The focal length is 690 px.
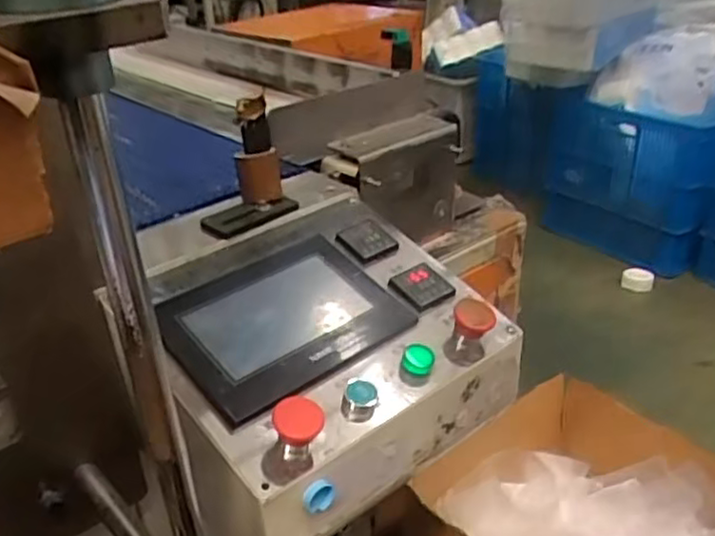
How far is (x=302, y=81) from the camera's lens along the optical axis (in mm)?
1126

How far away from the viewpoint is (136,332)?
0.351 meters

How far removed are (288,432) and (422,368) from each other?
0.486ft

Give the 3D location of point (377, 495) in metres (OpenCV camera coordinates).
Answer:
(0.018, 0.199, 0.592)

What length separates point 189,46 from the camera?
4.407 ft

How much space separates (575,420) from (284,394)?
28.09 inches

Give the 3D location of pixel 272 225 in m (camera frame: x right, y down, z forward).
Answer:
(-0.090, -0.044, 0.732)

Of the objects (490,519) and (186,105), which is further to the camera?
(186,105)

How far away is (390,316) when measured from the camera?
0.641 metres

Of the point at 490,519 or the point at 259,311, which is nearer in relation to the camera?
the point at 259,311

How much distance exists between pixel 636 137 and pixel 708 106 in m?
0.226

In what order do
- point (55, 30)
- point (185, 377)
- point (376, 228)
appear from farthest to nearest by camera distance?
point (376, 228) → point (185, 377) → point (55, 30)

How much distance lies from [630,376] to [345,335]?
1.611 metres

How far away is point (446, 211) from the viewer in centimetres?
96.7

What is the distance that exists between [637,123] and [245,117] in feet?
5.791

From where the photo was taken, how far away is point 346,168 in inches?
34.60

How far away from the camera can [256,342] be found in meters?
0.601

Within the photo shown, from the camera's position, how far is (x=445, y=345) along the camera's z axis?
25.48 inches

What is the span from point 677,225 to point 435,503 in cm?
155.1

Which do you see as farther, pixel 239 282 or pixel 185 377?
pixel 239 282

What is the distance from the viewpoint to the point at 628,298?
2.192 meters

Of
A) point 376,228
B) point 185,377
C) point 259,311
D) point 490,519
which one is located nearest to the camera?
point 185,377

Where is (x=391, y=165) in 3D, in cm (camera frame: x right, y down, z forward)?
(4.2, -12.6, 86.4)
